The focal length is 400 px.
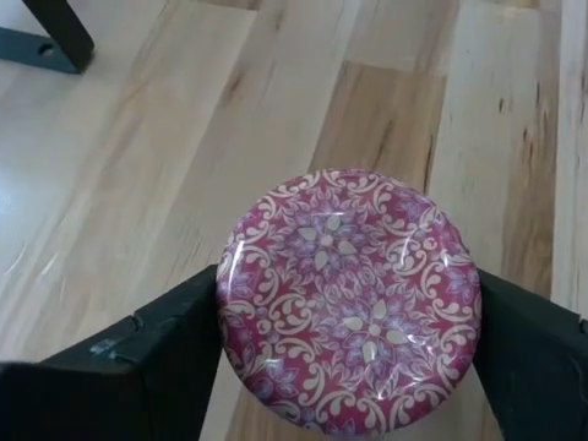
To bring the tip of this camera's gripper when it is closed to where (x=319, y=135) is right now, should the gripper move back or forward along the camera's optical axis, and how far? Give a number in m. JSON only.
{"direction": "forward", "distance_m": 0.044}

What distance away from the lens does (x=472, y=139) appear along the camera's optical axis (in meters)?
0.15

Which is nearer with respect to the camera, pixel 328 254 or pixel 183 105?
pixel 328 254

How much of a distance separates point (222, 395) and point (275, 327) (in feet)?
0.16

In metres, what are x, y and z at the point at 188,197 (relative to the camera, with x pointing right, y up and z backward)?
(-0.038, 0.008, -0.145)

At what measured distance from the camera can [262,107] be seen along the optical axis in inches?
6.27

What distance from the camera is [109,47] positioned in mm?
177

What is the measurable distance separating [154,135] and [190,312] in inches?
3.87

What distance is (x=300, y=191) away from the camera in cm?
9.2

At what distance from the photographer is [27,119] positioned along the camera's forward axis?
163 mm

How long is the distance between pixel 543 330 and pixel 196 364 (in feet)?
0.22

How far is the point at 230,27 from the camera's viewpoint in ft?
0.58

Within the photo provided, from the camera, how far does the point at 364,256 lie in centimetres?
8.7

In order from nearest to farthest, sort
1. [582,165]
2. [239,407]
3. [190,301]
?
1. [190,301]
2. [239,407]
3. [582,165]

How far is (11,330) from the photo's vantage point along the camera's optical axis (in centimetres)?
13.0

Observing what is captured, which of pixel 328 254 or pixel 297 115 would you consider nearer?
pixel 328 254

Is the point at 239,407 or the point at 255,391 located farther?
the point at 239,407

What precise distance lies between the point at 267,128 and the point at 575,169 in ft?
0.38

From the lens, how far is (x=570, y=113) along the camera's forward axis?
0.493 ft

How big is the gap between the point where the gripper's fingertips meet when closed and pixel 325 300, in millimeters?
26

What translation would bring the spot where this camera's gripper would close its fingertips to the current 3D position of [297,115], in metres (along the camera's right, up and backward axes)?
(-0.013, 0.061, -0.048)

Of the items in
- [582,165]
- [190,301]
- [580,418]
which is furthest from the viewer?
[582,165]

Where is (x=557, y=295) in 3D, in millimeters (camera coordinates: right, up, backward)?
(85, -24, -123)

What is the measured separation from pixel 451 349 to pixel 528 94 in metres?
0.12

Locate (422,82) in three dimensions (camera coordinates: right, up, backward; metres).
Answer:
(0.052, 0.056, -0.160)

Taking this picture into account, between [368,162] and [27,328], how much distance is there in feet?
0.42

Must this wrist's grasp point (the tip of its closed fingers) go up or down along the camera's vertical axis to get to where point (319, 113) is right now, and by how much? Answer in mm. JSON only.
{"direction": "up", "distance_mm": 62}
